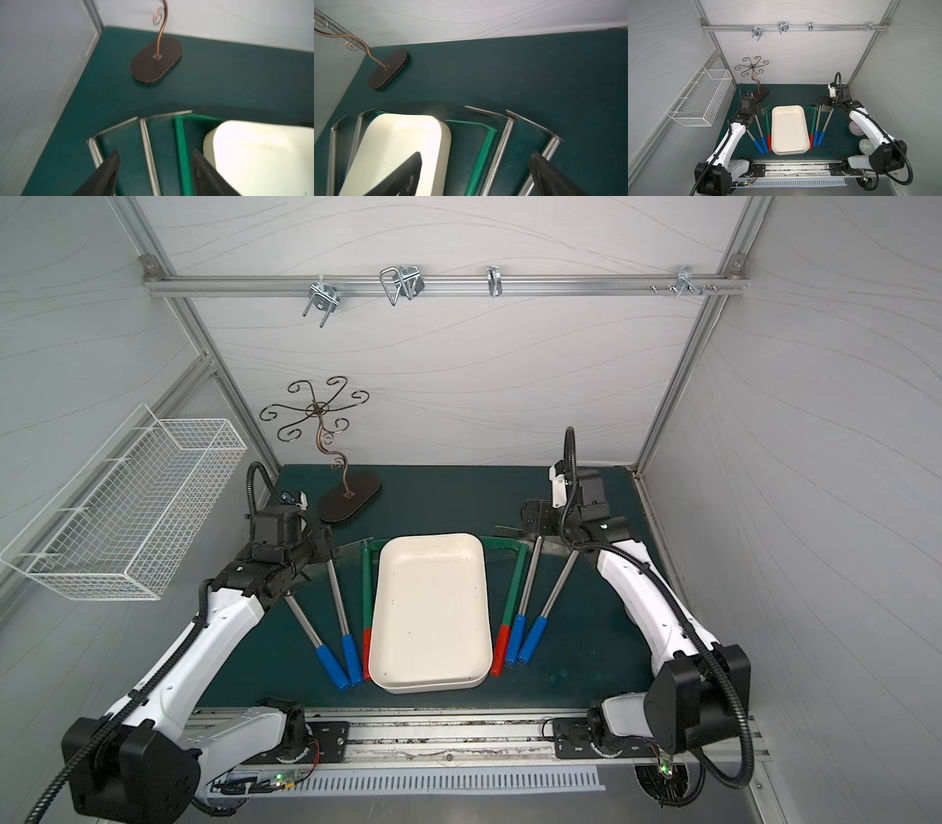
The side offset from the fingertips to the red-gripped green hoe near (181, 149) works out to 0.061 m right.
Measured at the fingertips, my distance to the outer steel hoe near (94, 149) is 0.226 m.
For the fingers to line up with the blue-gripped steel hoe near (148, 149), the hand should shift 0.017 m left.
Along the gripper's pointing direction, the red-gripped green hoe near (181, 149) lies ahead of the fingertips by 0.115 m.
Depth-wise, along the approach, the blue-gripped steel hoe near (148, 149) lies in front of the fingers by 0.116 m.
